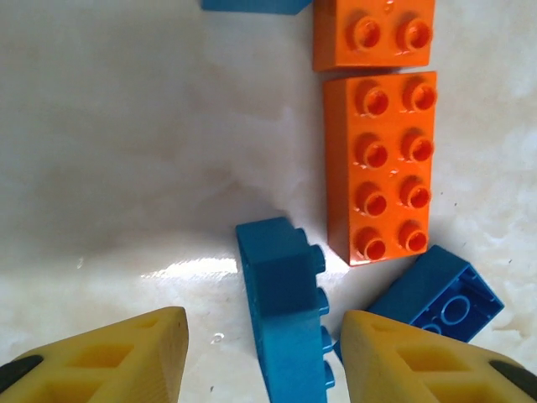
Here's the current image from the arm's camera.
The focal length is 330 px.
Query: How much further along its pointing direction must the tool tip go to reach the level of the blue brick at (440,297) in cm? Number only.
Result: 3.2
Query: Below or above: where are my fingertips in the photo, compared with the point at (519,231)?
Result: below
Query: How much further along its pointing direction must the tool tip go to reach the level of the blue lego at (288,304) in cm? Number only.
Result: 0.6
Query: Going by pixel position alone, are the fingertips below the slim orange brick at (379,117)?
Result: yes
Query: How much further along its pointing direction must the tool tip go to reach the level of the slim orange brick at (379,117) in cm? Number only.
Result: 3.2
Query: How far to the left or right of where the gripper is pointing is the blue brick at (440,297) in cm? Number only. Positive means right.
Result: +7.0
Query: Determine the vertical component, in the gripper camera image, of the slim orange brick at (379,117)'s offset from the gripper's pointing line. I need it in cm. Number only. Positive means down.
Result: -5.2
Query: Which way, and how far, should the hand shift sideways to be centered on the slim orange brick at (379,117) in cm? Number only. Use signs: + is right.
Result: +3.4
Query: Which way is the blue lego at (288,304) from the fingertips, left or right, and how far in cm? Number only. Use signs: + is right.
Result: +0.7
